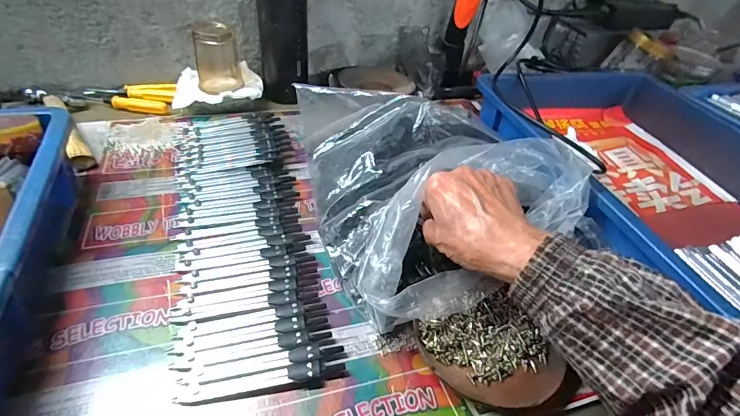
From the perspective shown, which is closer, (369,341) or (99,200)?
(369,341)

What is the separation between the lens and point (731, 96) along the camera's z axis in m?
0.621

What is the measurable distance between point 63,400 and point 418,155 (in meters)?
0.347

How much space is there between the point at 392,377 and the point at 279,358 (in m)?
0.084

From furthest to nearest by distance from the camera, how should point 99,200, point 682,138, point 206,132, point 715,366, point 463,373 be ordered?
point 682,138
point 206,132
point 99,200
point 463,373
point 715,366

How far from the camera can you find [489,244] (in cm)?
28.2

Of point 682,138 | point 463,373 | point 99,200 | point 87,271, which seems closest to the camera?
point 463,373

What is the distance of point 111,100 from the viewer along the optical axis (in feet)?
1.779

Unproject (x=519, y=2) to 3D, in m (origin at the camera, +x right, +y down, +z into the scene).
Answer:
(0.234, -0.323, 0.648)

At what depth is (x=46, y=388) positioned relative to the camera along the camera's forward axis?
0.908ft

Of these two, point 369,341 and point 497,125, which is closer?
point 369,341

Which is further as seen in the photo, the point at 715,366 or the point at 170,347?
the point at 170,347

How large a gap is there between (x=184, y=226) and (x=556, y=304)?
327mm

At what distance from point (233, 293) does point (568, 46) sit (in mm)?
690

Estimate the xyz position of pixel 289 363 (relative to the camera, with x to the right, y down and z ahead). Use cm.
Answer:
(-5.9, 11.3, 30.0)

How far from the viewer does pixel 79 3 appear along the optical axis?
49.9 centimetres

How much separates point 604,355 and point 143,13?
2.010ft

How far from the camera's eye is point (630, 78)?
614mm

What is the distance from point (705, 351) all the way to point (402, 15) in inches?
22.86

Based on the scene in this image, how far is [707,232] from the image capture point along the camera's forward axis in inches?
17.50

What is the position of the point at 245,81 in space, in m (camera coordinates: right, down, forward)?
(-0.178, -0.181, 0.590)

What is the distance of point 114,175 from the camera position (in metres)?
0.445

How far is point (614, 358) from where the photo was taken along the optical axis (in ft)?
0.793
